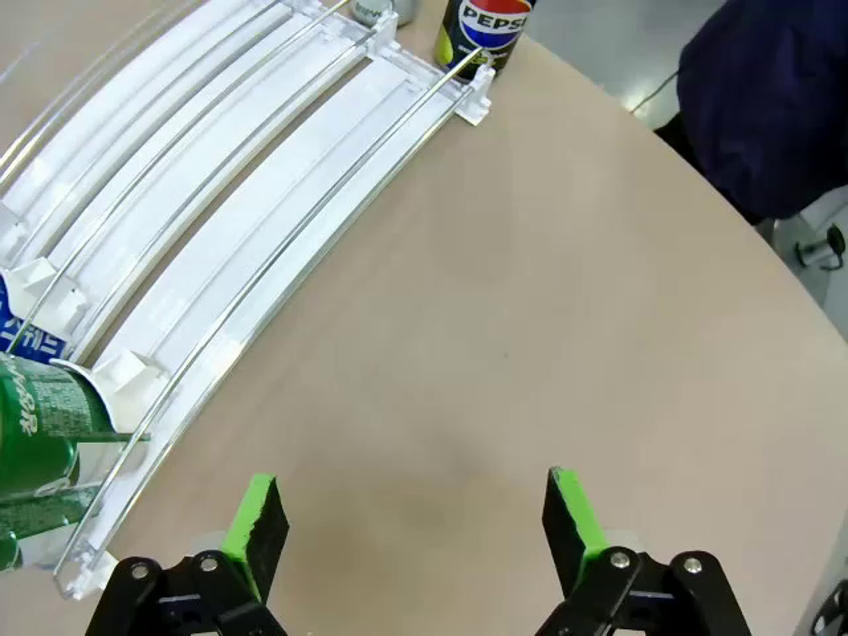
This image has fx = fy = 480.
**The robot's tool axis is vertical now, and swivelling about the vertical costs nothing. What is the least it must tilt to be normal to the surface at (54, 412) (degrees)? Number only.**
88

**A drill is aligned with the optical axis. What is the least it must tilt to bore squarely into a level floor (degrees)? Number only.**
16

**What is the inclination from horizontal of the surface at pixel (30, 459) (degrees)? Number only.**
88

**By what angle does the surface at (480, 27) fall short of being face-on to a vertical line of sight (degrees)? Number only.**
82

